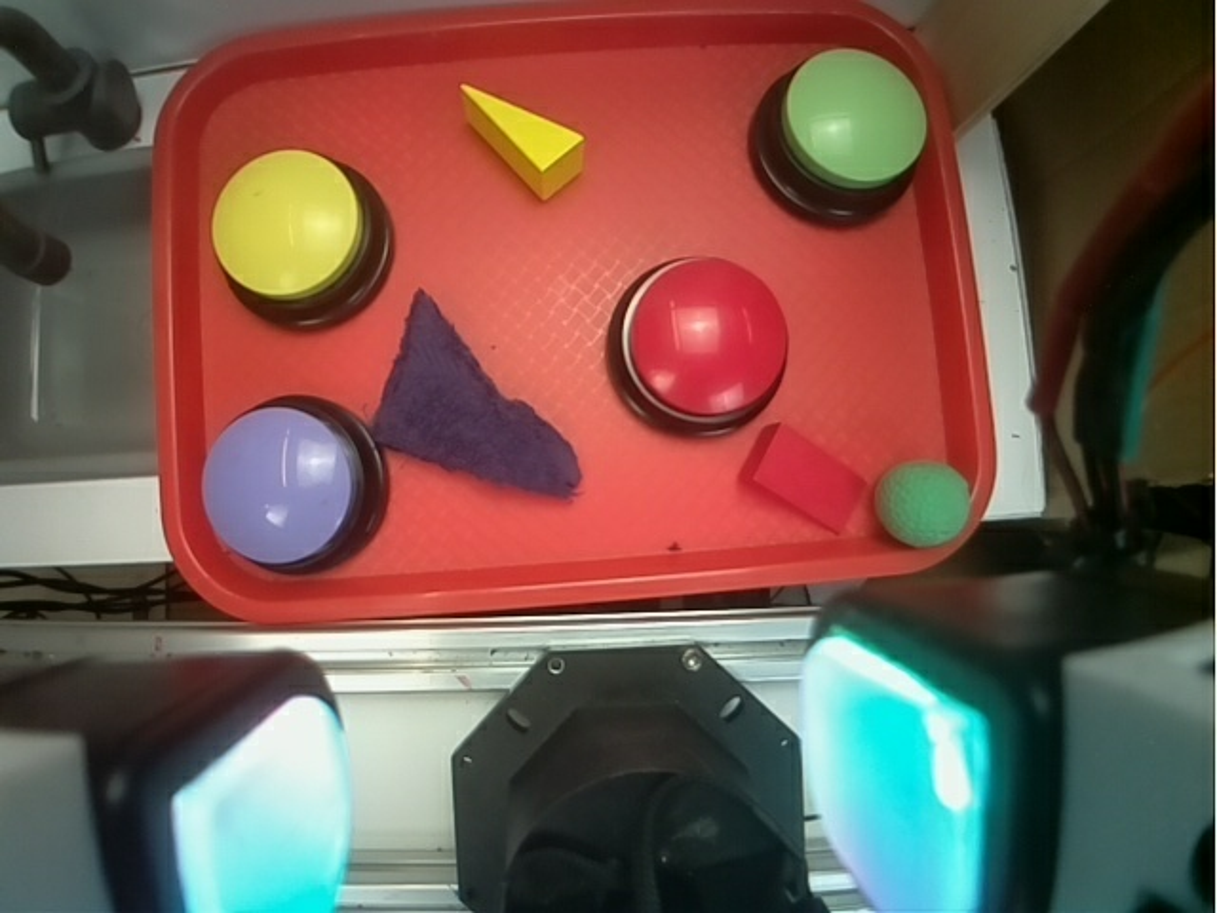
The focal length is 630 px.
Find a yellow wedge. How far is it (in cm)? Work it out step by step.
Pixel: (523, 139)
Opposite edges: (485, 91), (574, 180)
Apparent size = sqrt((574 - 485)^2 + (180 - 91)^2) = 126 px
True size: about 5.8 cm
Depth = focal length * true size / apparent size = 630 * 5.8 / 126 = 29.0 cm
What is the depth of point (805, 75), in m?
0.290
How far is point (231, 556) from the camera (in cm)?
30.5
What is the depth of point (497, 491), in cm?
30.8
